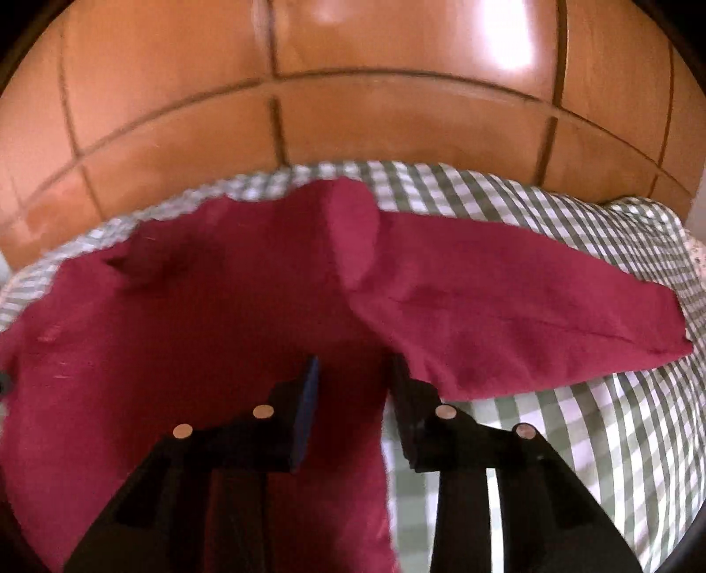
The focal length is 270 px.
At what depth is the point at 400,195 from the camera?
9.75 inches

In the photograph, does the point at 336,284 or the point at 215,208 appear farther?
the point at 215,208

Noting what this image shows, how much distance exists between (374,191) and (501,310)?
0.558 ft

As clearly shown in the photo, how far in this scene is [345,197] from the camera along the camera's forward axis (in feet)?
0.697

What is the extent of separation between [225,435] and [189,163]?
399 mm

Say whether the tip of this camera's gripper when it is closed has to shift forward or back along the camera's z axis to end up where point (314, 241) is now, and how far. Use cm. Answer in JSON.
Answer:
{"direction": "forward", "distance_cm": 5.1}

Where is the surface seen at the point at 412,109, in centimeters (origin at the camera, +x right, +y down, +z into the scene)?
(8.0, -23.2, 27.1)

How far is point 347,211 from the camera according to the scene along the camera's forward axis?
0.668 ft

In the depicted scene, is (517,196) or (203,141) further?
(203,141)

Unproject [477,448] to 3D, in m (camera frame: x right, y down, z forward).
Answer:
(0.036, 0.043, 0.060)

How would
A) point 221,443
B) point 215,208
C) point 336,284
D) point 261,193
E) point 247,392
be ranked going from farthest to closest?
1. point 261,193
2. point 215,208
3. point 336,284
4. point 247,392
5. point 221,443

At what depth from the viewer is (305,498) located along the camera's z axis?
0.086 meters

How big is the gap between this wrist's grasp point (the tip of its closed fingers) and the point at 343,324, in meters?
0.026

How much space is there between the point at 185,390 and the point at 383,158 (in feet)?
1.105

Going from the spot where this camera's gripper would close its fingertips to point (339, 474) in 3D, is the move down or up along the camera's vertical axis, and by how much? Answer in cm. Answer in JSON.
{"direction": "down", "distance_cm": 3.8}

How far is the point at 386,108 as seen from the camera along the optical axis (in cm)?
27.3

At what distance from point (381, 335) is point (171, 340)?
12.9 centimetres

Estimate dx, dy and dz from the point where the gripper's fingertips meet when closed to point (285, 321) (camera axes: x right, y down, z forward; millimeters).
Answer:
(-36, -22, 16)

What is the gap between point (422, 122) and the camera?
0.927ft

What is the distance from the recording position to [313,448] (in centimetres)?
10.2

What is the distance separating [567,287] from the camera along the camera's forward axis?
153 millimetres

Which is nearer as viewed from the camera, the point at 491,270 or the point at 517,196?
the point at 491,270

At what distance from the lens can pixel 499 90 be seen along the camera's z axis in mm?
232

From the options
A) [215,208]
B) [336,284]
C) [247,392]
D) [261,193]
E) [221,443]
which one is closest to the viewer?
[221,443]

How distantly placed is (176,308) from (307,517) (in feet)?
0.501

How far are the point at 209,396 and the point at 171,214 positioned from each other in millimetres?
282

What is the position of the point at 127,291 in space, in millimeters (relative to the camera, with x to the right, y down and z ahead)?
(-188, -3, 173)
